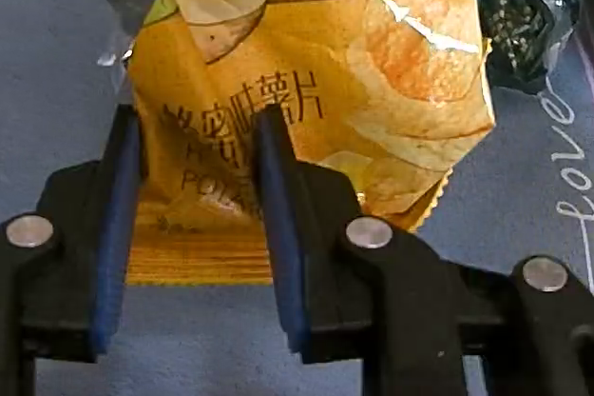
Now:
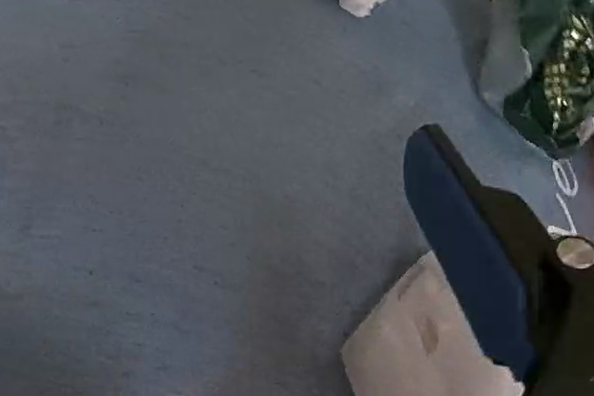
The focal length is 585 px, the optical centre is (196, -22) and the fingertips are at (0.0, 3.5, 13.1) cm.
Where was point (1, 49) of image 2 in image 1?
[40, 124]
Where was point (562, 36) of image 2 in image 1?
out of view
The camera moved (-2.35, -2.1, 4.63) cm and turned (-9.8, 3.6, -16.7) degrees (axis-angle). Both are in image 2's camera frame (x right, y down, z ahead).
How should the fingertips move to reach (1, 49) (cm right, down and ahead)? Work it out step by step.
Match in image 1: (40, 124)
Lens distortion: small
Without the rotation = (40, 124) rotated by (9.8, -3.6, 16.7) degrees = (-17, -31)
Shift in y = -31 - 49 = -80 px
Pixels from centre = -31 - (-22) = -9 px
Depth = (focal length · move down - pixels from centre · move ahead) / shift = (585 · (-2.1) - (-9) · 4.63) / (-80) = (-1228.5 - (-41.67)) / (-80) = -1186.83 / (-80) = 14.8 cm
Right of the camera ≈ -5.2 cm
Down from the camera ≈ 1.9 cm
Offset = (right, down, depth) - fingertips = (-5.2, 1.9, 14.8) - (0.0, 3.5, 13.1) = (-5.2, -1.6, 1.7) cm
Between the fingers? no
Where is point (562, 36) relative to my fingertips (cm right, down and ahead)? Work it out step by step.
Match in image 1: out of view, so can't triangulate
Depth ≈ 17.8 cm
Right of the camera ≈ 13.0 cm
Down from the camera ≈ 2.1 cm
Offset = (right, down, depth) - fingertips = (13.0, 2.1, 17.8) - (0.0, 3.5, 13.1) = (13.0, -1.4, 4.7) cm
Between the fingers? no
